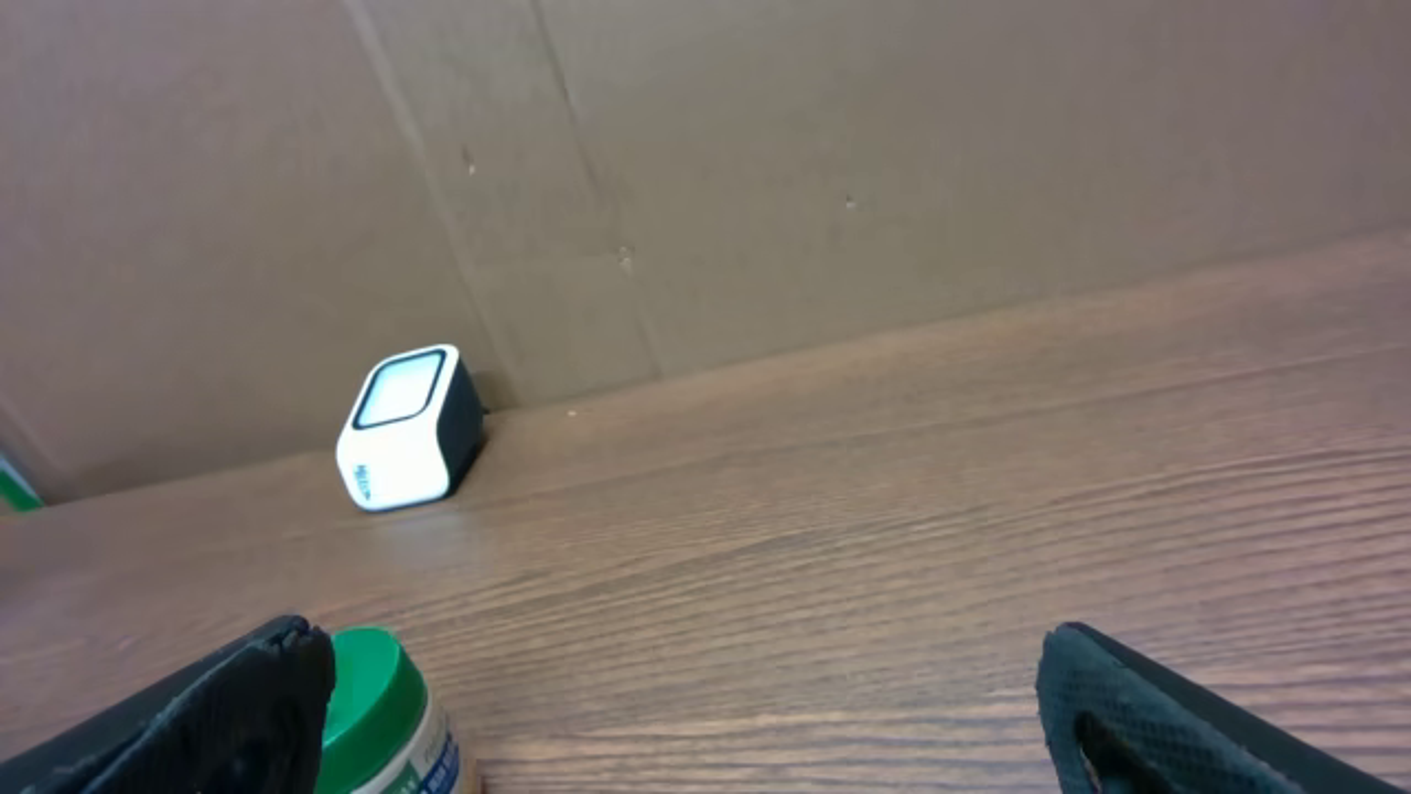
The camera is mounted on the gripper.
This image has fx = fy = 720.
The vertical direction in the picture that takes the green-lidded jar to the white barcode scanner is up.
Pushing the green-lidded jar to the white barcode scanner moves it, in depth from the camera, farther
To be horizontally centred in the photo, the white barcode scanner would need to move right.
